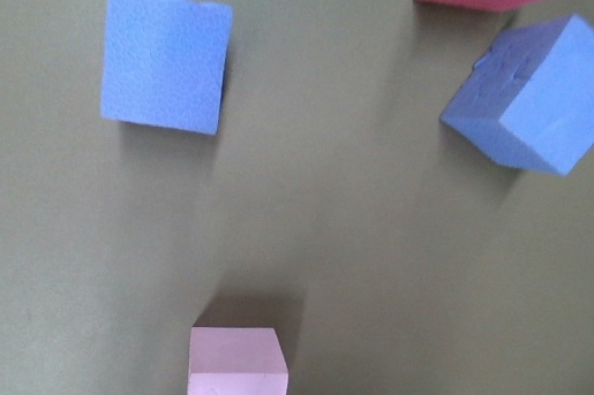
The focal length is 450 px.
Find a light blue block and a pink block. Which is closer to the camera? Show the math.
Light blue block: pixel (166, 42), depth ≈ 21.0 cm
Pink block: pixel (238, 371), depth ≈ 28.1 cm
Depths: 21.0 < 28.1
Answer: light blue block
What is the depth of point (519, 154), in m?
0.266
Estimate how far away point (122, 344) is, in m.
0.333
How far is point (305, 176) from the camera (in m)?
0.300
